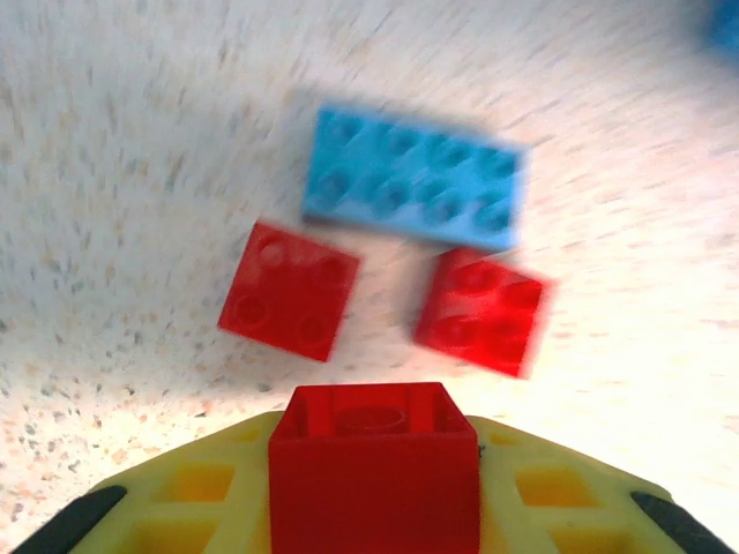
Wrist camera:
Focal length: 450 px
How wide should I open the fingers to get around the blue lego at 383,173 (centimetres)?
about 3.2 cm
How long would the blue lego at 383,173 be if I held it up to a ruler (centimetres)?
about 6.3 cm
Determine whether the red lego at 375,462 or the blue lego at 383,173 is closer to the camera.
the red lego
